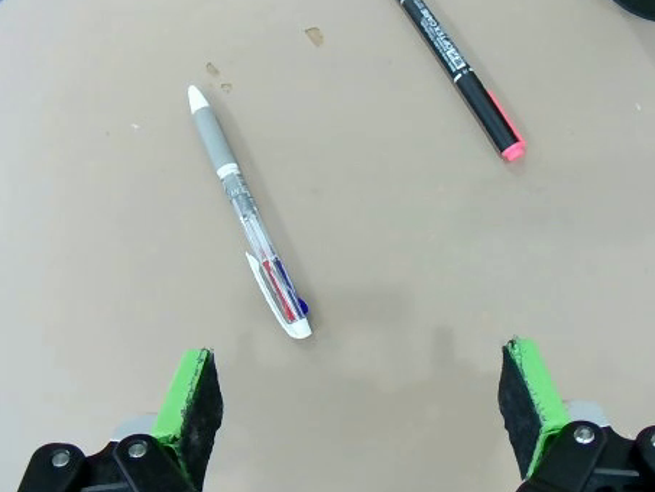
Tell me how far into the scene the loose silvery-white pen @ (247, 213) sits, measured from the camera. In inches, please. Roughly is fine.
10 in from the camera.
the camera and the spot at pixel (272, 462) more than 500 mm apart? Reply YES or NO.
NO
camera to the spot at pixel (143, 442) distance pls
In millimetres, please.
Somewhere near 107 mm.
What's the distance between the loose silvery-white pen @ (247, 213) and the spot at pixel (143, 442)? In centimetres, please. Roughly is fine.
Around 16 cm.
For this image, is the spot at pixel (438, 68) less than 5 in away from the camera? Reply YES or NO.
NO
